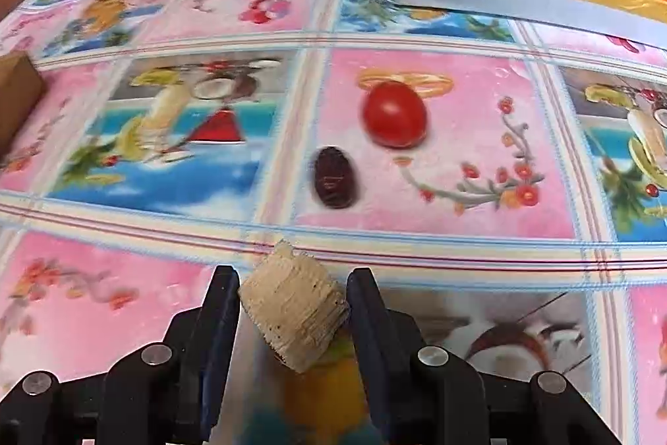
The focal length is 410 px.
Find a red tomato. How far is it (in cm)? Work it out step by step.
Position in the image: (392, 108)
Edges: (394, 80), (394, 148)
Apparent span = 148 - 80 = 68 px
Physical span ~ 3.1 cm
Distance from the camera = focal length * physical span / apparent span = 410 * 3.1 / 68 = 18.7 cm
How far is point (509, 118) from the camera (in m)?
0.187
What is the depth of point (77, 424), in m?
0.061
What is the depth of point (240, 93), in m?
0.229
